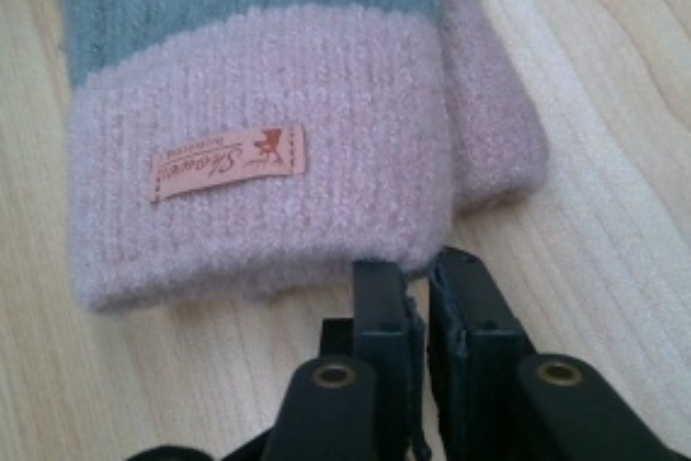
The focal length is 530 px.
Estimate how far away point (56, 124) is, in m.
0.14
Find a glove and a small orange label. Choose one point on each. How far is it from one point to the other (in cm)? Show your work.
Glove: at (219, 8), depth ≈ 12.1 cm
Small orange label: at (229, 163), depth ≈ 10.9 cm
Difference in the image plane ≈ 3.8 cm
Depth difference = 12.1 − 10.9 = 1.2 cm
Straight-line distance = √(difference in the image plane² + depth difference²) = √(3.8² + 1.2²) = 4.0 cm
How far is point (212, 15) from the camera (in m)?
0.12
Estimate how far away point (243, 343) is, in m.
0.13
